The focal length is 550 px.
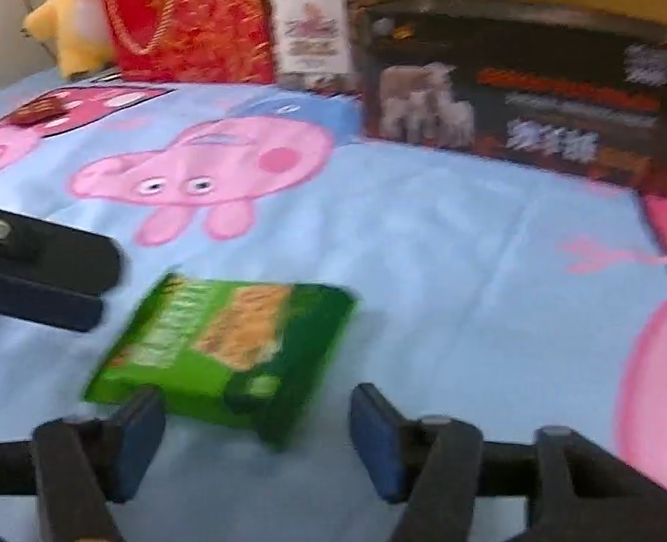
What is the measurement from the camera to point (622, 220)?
0.236m

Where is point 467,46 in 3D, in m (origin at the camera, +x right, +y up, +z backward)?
(0.073, 0.117, -0.270)

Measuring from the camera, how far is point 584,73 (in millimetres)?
244

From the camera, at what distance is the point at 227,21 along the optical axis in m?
0.441

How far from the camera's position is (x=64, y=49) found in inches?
21.70

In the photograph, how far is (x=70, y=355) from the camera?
18.9 cm

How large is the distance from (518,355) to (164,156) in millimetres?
250

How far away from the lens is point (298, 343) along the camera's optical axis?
157 millimetres

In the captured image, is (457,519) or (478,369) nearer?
(457,519)

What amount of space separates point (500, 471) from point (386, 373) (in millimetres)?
87

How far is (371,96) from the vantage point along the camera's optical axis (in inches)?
12.48

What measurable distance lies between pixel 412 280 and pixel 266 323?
2.89 inches

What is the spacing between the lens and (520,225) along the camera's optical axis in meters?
0.239

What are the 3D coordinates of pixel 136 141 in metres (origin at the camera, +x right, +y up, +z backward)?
(-0.135, 0.091, -0.359)

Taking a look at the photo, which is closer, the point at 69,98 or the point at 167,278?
the point at 167,278

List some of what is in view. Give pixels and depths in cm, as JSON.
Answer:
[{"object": "dark snack box", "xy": [523, 100], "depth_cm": 26.9}, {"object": "small red packet", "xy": [40, 110], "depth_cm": 45.6}]

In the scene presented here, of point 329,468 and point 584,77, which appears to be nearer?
point 329,468

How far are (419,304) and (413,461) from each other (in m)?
0.114
